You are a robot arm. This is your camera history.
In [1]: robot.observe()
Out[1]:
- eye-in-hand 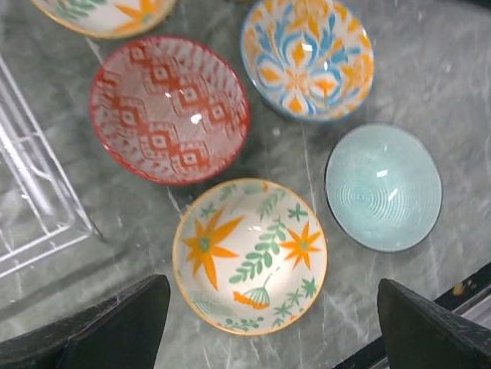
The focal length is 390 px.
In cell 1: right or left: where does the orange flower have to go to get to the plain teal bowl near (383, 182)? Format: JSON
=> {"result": "right"}
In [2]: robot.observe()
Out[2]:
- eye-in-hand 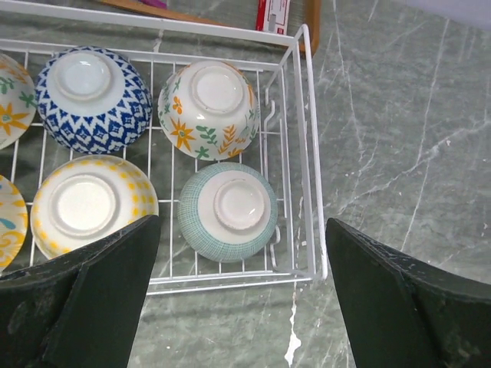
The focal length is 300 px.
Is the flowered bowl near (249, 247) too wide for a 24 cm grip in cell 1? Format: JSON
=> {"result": false}
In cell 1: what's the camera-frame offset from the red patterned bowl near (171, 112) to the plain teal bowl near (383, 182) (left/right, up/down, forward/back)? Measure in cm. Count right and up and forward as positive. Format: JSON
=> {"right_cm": 19.7, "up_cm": -5.6, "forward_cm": 4.1}
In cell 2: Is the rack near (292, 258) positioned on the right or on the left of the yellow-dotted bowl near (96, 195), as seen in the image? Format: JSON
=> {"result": "right"}
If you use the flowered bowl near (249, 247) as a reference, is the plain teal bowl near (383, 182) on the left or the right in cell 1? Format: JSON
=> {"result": "right"}
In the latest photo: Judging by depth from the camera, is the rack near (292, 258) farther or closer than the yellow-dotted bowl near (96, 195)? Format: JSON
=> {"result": "farther"}
